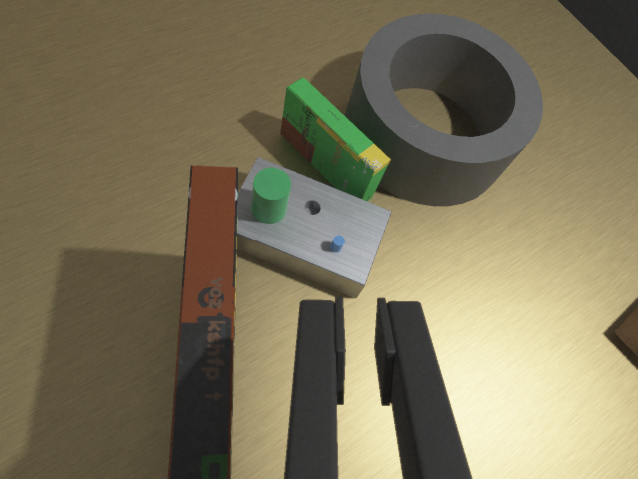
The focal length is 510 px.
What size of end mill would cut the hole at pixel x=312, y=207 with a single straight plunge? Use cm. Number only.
0.9
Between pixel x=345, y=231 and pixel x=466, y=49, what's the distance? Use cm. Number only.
14.4
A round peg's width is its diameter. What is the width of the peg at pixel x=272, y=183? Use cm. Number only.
1.9
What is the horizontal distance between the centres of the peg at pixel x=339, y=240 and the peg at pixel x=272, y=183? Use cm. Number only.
4.1
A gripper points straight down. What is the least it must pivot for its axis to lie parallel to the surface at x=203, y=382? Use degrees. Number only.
90
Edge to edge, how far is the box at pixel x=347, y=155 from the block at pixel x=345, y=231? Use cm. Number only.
0.4
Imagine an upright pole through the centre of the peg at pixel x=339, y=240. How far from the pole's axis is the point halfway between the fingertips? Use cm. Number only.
7.1
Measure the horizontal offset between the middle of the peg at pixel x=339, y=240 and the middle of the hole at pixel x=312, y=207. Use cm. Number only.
2.6
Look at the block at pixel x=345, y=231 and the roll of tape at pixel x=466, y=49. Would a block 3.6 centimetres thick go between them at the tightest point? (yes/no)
no
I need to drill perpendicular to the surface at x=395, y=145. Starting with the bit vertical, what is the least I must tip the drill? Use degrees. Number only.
90
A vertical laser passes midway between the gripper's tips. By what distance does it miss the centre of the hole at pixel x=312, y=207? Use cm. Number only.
9.3
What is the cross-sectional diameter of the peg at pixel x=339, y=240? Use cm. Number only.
0.6
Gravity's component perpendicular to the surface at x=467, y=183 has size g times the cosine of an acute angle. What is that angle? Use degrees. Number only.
90
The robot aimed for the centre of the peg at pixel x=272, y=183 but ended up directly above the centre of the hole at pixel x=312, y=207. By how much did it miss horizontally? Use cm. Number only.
2.4
